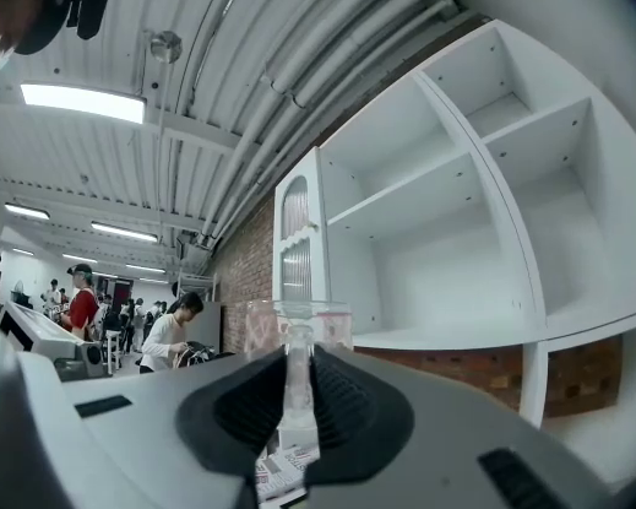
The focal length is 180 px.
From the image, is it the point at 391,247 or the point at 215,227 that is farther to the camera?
the point at 215,227

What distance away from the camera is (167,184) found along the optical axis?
1931 mm

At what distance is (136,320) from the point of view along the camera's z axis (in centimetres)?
322.0

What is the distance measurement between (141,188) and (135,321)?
3539mm

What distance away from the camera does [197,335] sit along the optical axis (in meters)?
2.034

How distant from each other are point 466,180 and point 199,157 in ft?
7.637

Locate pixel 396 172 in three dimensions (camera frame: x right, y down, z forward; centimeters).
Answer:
(29.9, -30.7, 64.5)

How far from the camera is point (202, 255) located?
323.8 centimetres

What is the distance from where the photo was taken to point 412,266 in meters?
0.560

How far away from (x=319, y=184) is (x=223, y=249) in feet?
9.328

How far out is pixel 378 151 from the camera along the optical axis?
2.099 ft

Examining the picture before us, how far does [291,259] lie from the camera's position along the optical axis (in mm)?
640

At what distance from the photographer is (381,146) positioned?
0.617 meters

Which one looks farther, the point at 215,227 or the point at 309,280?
the point at 215,227

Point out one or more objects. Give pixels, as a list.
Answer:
- cup (302, 318)

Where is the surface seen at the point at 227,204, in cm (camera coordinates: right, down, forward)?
(-103.2, -58.1, 193.1)

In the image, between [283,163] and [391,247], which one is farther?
[283,163]

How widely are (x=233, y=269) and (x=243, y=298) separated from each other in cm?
60.6
